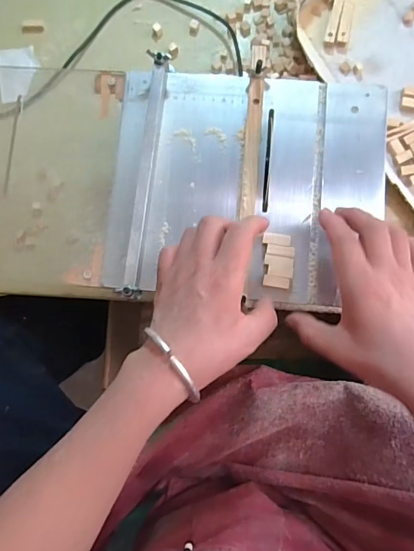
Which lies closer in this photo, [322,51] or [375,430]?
[375,430]

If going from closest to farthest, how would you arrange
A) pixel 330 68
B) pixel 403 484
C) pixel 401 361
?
pixel 401 361, pixel 403 484, pixel 330 68

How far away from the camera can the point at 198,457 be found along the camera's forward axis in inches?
17.24

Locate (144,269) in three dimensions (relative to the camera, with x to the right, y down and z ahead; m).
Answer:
(-0.061, -0.006, 0.412)

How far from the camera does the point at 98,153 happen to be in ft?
1.406

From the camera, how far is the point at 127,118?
1.411ft

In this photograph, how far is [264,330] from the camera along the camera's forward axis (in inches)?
13.67

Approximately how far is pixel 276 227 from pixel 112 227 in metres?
0.161

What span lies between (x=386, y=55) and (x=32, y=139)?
0.432 metres

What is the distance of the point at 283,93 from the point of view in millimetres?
427

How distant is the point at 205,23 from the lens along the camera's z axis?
1.748 ft

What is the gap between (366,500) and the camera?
1.257ft

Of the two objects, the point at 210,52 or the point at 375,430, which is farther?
the point at 210,52

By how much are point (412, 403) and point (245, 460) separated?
0.213 m

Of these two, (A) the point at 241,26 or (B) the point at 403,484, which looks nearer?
(B) the point at 403,484

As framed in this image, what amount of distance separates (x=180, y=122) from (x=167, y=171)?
5.3cm

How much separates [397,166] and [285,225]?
0.583 feet

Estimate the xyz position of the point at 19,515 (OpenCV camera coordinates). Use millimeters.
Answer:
(-133, 170, 300)

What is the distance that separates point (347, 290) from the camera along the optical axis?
325mm

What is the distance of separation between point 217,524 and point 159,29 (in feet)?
1.827

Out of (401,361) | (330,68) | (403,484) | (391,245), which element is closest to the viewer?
(401,361)

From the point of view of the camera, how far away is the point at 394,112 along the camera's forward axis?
1.632 ft

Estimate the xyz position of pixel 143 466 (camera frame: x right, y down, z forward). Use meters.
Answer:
(-0.064, 0.192, 0.425)
